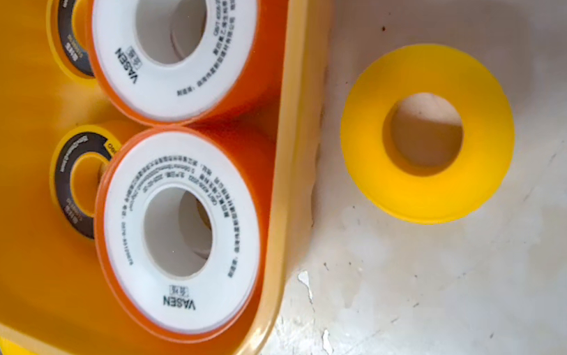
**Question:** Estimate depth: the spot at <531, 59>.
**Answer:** 16.7 cm

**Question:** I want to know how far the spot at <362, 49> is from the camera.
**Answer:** 19.0 cm

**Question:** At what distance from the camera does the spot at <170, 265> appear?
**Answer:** 17.8 cm

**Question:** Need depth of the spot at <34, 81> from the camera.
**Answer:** 23.1 cm

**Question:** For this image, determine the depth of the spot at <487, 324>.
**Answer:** 18.6 cm

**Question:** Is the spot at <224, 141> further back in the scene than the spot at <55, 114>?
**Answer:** no

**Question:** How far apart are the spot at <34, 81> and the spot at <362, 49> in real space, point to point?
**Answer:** 15.9 cm

